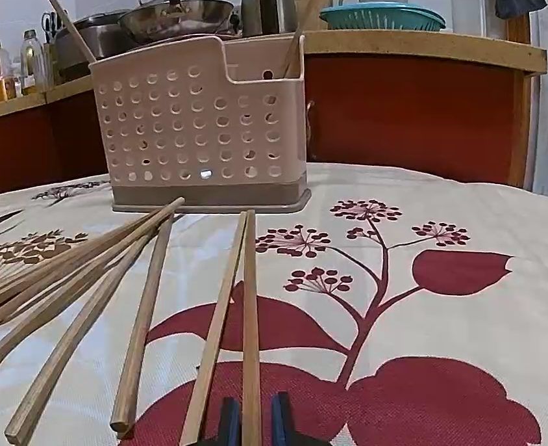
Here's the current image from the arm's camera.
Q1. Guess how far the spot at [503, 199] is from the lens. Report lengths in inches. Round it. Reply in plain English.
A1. 14 in or so.

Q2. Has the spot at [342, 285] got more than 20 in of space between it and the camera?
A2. Nope

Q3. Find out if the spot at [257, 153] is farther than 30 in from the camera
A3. Nope

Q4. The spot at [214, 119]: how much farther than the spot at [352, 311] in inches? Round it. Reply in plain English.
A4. Approximately 5 in.

